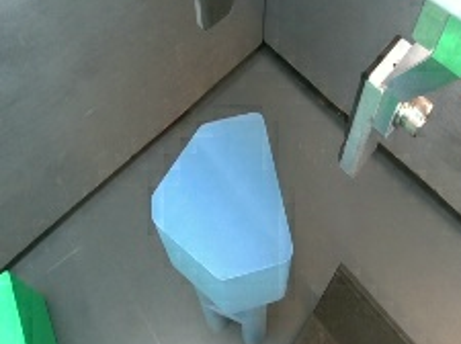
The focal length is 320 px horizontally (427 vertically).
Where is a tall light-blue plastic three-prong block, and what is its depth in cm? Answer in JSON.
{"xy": [220, 213], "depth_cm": 14.4}
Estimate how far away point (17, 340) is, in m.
0.212
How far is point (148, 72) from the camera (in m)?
0.336
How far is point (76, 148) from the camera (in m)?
0.304
